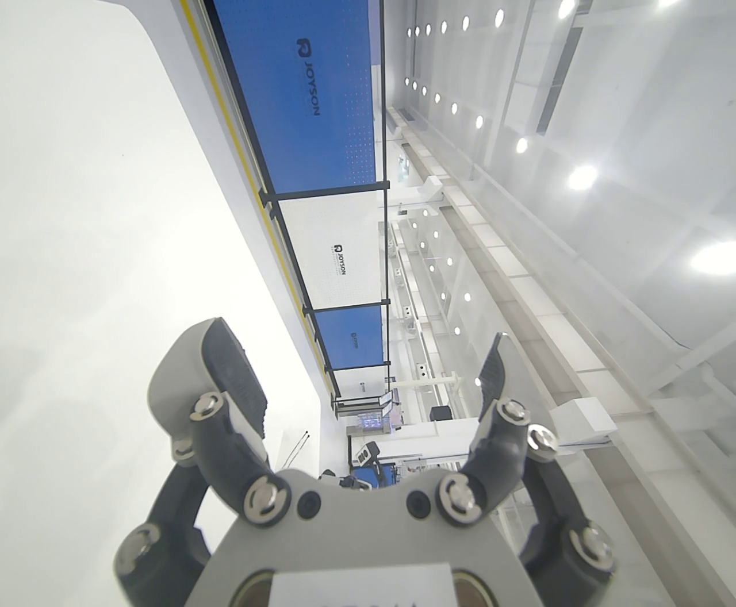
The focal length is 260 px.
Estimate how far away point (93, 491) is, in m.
0.182
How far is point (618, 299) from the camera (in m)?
3.643
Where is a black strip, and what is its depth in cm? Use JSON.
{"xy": [376, 186], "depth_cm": 216.9}
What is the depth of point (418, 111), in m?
8.301
